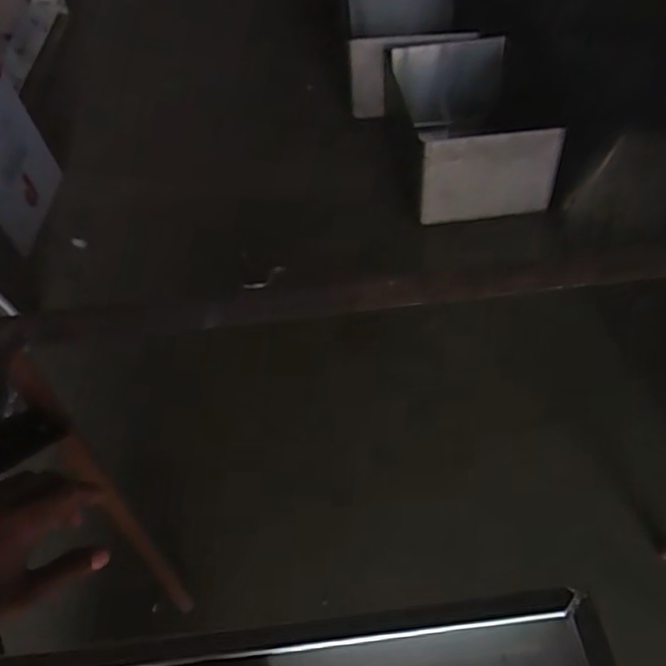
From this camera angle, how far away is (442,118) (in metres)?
2.209

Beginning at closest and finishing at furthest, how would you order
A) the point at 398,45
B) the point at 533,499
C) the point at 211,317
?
the point at 211,317, the point at 533,499, the point at 398,45

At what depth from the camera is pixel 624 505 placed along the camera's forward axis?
1.345 meters

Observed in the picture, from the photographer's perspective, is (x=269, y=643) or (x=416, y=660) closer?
(x=269, y=643)

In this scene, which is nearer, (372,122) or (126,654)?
(126,654)

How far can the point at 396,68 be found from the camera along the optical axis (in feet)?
6.733

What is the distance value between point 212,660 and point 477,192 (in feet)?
5.101

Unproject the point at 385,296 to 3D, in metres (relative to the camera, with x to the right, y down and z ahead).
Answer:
(0.048, -0.034, 0.607)

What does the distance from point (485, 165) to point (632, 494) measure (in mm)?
857

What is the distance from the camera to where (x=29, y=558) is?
46.2cm

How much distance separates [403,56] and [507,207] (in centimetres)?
62.3

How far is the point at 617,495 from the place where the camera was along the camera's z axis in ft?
4.439

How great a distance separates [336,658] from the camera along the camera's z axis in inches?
17.16

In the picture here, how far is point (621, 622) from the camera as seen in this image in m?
1.312

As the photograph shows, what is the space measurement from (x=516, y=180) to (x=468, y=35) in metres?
0.562

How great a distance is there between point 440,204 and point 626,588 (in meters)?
1.023

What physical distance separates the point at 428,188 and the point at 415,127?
1.917ft

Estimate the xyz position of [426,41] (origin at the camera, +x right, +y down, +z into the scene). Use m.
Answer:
(0.282, -0.884, 2.002)

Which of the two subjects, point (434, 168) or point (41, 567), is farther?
point (434, 168)

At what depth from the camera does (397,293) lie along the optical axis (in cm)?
60.7

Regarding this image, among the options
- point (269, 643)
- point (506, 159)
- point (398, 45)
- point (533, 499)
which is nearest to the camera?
point (269, 643)

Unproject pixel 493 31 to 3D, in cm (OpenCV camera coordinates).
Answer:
(47.0, -88.1, 193.4)

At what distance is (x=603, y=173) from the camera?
1675 mm
